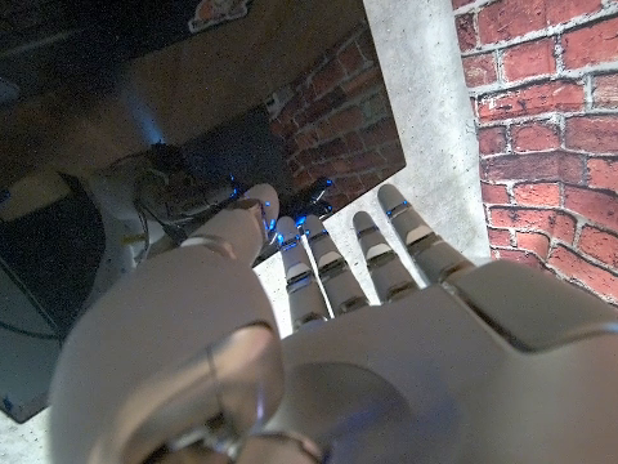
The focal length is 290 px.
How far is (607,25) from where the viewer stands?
0.402 meters

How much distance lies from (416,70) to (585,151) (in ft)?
1.192

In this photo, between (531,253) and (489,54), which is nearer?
(489,54)

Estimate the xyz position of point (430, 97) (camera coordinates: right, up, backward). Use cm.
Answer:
(29.9, 30.1, -69.4)

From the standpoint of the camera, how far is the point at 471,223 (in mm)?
884

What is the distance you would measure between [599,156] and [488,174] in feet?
0.689

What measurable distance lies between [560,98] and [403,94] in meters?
0.293

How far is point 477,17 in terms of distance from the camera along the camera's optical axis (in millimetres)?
540

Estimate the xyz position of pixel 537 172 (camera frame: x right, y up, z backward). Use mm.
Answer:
(494, 118, -599)

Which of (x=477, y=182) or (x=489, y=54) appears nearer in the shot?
(x=489, y=54)

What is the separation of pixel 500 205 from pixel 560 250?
0.515ft

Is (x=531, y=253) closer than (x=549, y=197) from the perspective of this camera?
No

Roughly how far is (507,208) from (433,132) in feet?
0.843

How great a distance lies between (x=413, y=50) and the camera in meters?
0.641

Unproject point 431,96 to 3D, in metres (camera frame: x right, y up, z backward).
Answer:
(0.302, 0.304, -0.694)

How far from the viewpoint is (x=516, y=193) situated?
2.176 feet

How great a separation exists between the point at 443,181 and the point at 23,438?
1035 millimetres

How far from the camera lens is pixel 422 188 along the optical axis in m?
0.770

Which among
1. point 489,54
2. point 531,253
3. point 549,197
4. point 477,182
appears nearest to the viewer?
point 489,54

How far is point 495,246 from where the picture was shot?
80.5 centimetres

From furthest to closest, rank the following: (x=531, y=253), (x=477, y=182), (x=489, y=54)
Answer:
(x=477, y=182), (x=531, y=253), (x=489, y=54)

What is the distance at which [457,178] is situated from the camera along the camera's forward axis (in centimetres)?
80.6

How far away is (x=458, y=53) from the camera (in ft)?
2.084
